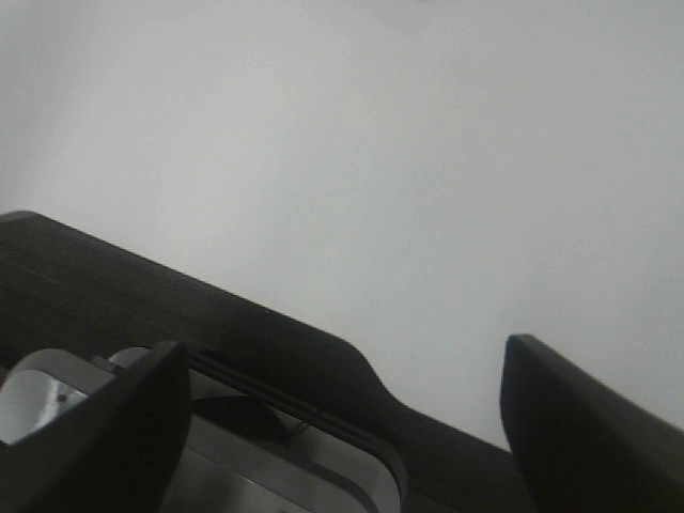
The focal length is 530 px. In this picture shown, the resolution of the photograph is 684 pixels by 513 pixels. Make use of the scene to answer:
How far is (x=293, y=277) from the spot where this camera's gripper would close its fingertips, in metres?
0.267

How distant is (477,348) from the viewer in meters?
0.350

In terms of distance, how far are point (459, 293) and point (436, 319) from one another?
23mm

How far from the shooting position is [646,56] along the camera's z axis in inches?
14.24

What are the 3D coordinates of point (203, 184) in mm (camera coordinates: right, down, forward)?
(-107, -41, 412)

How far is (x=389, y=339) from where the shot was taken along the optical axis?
0.363 meters

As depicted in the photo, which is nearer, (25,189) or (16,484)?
(16,484)

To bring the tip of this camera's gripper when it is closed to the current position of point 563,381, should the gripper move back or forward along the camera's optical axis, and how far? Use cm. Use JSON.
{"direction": "back", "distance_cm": 2.6}

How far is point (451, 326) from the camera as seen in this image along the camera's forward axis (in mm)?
357

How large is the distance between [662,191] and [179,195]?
338 millimetres

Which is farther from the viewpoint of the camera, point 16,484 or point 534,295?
point 534,295

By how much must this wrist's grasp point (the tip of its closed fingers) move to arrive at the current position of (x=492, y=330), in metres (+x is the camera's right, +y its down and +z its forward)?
(0.098, 0.029, 0.230)

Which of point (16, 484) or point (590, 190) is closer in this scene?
point (16, 484)

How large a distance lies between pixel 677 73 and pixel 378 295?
0.245 m

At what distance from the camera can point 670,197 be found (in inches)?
13.48

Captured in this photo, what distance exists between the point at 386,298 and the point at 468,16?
214 mm

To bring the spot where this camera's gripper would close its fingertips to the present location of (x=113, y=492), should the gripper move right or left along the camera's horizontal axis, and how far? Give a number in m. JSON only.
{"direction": "left", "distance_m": 0.036}

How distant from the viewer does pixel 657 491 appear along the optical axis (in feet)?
0.217

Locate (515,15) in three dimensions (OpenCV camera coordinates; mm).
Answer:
(124, -159, 386)

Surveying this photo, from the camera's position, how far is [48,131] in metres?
0.455

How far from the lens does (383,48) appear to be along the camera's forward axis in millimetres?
402

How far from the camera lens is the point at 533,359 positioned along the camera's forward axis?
0.339 ft

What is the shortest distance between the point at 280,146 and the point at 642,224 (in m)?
0.253

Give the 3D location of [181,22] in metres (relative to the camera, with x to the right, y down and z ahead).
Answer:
(-0.131, -0.176, 0.440)
